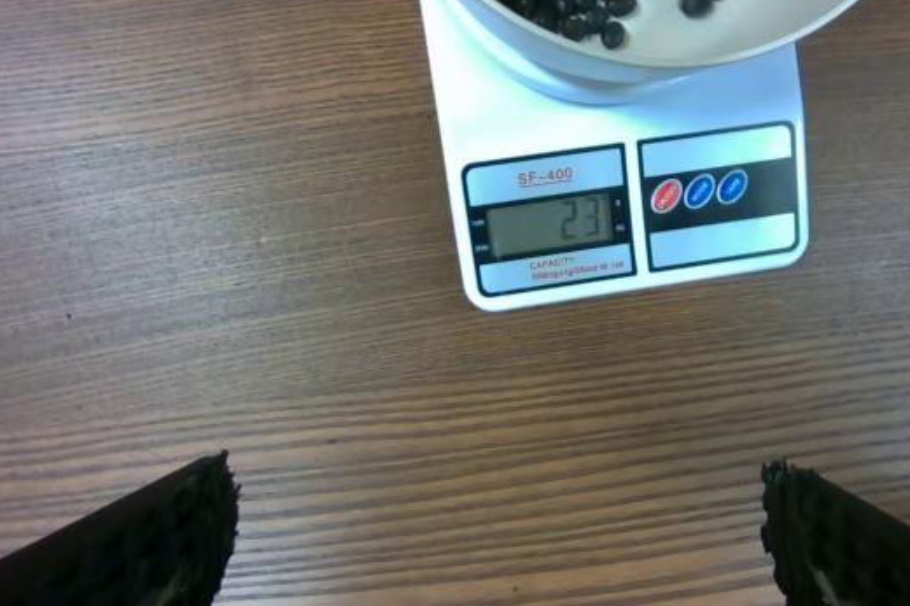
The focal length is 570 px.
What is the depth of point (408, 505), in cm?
26.0
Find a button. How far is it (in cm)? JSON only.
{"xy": [734, 183], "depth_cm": 23.9}
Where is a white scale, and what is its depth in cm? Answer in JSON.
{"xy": [629, 193], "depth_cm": 23.7}
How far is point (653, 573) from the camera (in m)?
0.269
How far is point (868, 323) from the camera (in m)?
0.268
